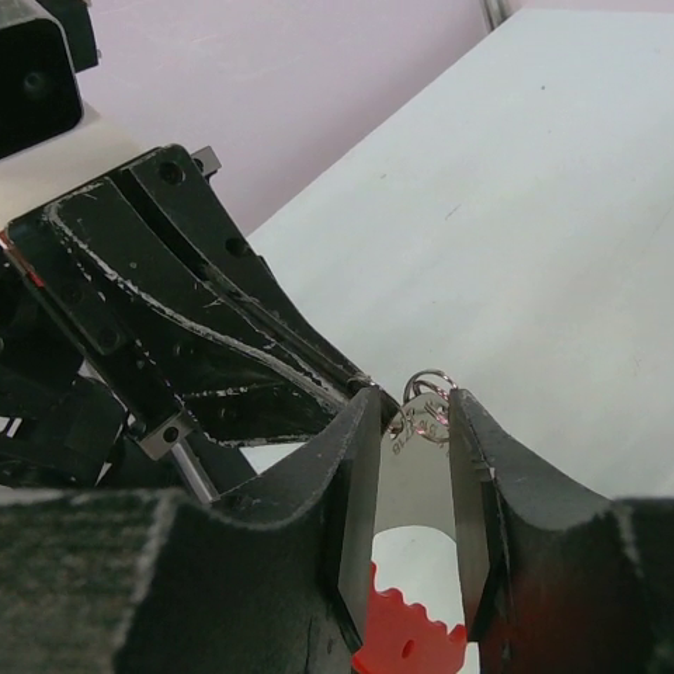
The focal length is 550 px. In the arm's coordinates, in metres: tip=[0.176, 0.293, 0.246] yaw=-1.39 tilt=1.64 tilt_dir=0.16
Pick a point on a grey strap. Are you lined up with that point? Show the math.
Grey strap: pixel (419, 471)
Where the gripper would land, going straight down: (581, 634)
Error right in the picture ≈ -0.015 m
Error up in the picture ≈ 0.003 m
Picture right, in the arm's axes = (cos(yaw), sin(yaw)) = (cos(-1.39), sin(-1.39)) = (0.180, -0.984)
Picture up, in the arm's axes = (-sin(yaw), cos(yaw)) = (0.984, 0.180)
Move = error right * picture right + error up * picture up = -0.015 * (0.180, -0.984) + 0.003 * (0.984, 0.180) = (0.000, 0.015) m
Target = tip + move = (0.176, 0.293) + (0.000, 0.015) = (0.176, 0.308) m
Length of the move = sqrt(0.000^2 + 0.015^2) = 0.015 m
Lined up (within 0.02 m)? 0.015 < 0.02, so yes
